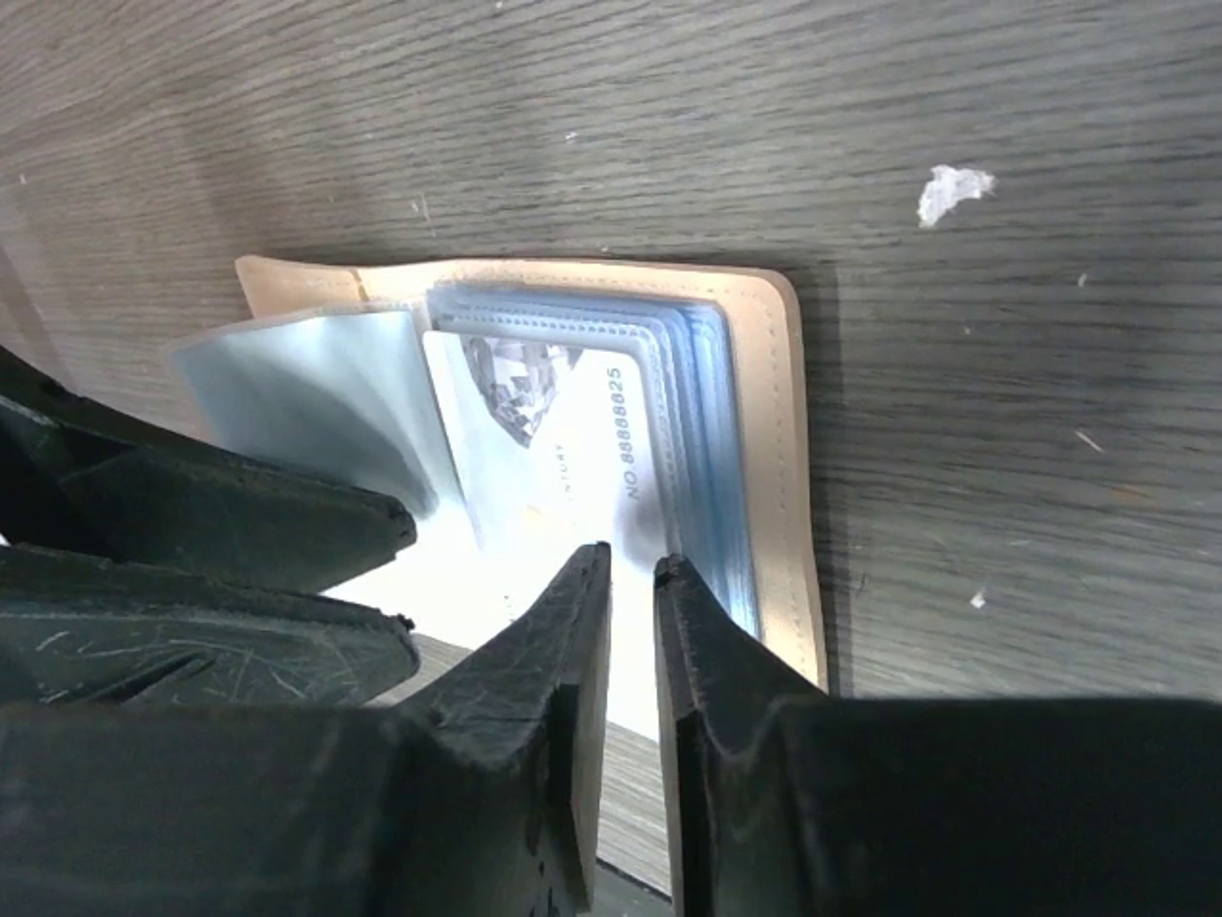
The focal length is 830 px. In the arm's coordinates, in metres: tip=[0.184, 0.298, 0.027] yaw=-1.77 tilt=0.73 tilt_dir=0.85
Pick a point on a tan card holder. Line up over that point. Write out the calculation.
Tan card holder: at (289, 287)
Where the gripper would land: (648, 554)
Gap right in the picture ~ -0.112 m
Gap up in the picture ~ 0.027 m
Picture right, in the arm's axes = (cos(yaw), sin(yaw)) = (cos(-1.77), sin(-1.77)) = (-0.198, -0.980)
Picture up, in the arm's axes = (-sin(yaw), cos(yaw)) = (0.980, -0.198)
Move = gap right * picture right + gap up * picture up = -0.112 * (-0.198, -0.980) + 0.027 * (0.980, -0.198) = (0.049, 0.104) m
Target = tip + move = (0.184, 0.298) + (0.049, 0.104) = (0.233, 0.402) m
Distance to move = sqrt(0.049**2 + 0.104**2) = 0.115 m
Lined up before the move (within 0.02 m)? 0.115 >= 0.02, so no
